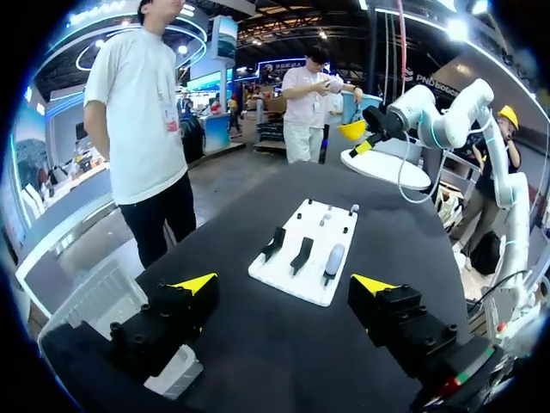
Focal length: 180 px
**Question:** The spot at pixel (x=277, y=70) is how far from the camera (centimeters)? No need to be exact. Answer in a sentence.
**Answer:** The depth of the spot at pixel (x=277, y=70) is 462cm.

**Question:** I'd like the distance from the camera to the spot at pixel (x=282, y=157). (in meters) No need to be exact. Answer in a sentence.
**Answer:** The camera is separated from the spot at pixel (x=282, y=157) by 3.19m.

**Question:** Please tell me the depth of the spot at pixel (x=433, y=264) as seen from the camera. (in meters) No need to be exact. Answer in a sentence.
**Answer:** The range from the camera to the spot at pixel (x=433, y=264) is 0.31m.

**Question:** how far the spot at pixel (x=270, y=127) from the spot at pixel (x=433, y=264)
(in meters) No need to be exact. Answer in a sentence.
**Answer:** The segment joining the spot at pixel (x=270, y=127) and the spot at pixel (x=433, y=264) has a length of 3.42m.

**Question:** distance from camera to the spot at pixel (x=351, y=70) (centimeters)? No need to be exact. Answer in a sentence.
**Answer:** Measured from the camera, the spot at pixel (x=351, y=70) is 445cm away.

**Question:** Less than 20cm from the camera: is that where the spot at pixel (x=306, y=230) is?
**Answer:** No

